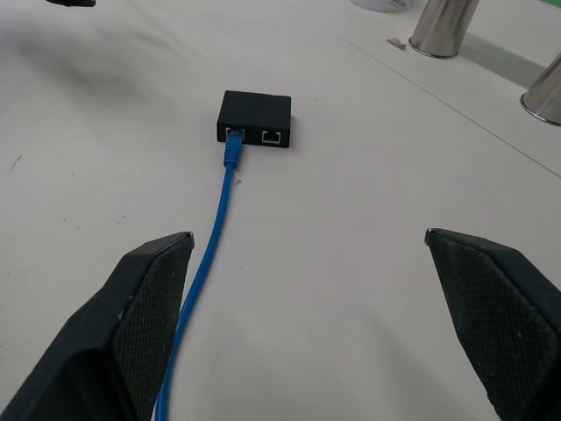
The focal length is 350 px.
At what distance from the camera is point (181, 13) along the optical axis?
1.310 ft

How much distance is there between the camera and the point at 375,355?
5.88 inches

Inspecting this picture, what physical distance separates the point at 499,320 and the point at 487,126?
0.315 meters

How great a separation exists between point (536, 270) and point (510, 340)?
0.016 metres

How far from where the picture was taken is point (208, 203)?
222mm

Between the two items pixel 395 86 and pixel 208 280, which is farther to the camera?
pixel 395 86

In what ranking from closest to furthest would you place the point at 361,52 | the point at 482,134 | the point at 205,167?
the point at 205,167, the point at 482,134, the point at 361,52

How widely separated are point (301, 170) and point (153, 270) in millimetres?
190

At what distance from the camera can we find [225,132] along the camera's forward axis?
0.841 ft

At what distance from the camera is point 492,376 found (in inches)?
2.86

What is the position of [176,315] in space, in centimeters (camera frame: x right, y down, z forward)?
(-2.6, 2.8, 9.0)

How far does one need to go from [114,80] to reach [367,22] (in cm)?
33.1

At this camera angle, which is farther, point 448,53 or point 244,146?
point 448,53

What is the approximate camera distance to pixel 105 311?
0.062 meters

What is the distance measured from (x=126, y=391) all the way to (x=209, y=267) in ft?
0.419

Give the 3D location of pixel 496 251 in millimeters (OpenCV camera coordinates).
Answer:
(49, 9, 77)

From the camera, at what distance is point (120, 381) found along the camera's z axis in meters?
0.060

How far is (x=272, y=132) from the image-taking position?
25.6 centimetres

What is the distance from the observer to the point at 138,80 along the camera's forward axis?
30.4cm

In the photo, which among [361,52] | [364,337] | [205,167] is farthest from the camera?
[361,52]

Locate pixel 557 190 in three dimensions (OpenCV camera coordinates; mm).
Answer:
(226, -16, 274)

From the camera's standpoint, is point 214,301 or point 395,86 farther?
point 395,86

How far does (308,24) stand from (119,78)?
24.5cm
